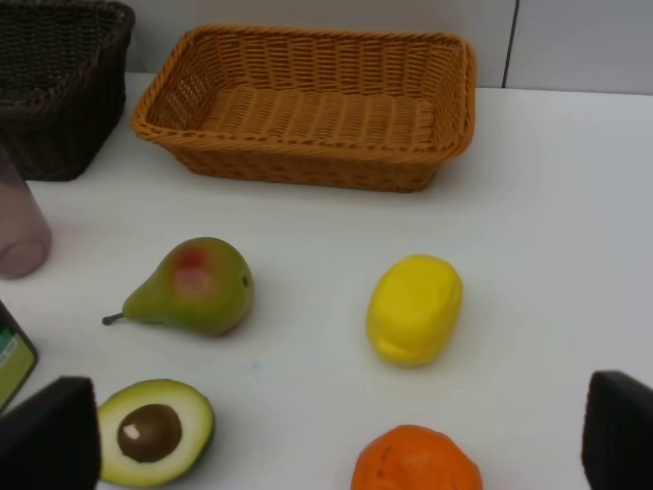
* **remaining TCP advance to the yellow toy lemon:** 26 cm.
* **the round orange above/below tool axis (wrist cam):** 16 cm down.
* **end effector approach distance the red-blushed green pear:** 28 cm.
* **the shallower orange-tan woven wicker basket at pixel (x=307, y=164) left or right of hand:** Left.
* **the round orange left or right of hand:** Right.
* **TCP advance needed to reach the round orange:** 17 cm.
